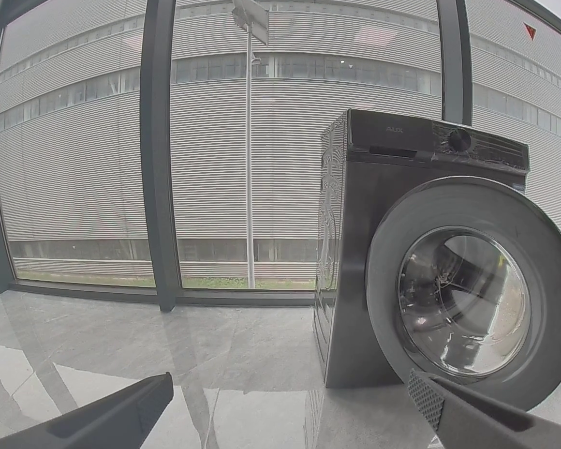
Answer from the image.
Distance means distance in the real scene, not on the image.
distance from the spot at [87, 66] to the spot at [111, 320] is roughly 1.38 metres
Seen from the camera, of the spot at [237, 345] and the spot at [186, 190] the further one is the spot at [186, 190].
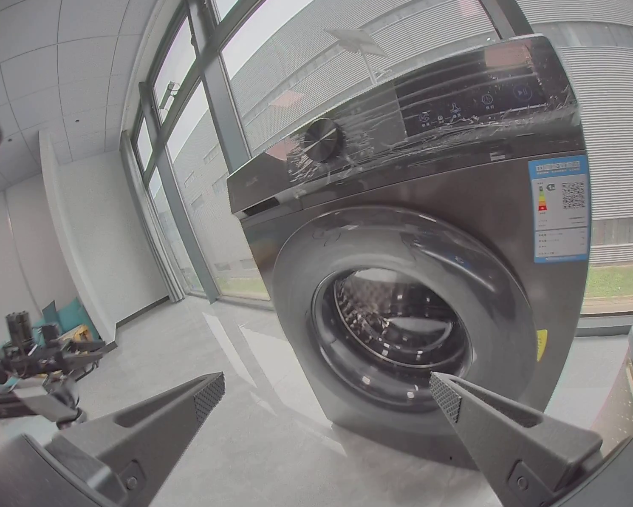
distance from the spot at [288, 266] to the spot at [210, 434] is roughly 0.88 metres
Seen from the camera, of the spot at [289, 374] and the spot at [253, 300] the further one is the spot at [253, 300].
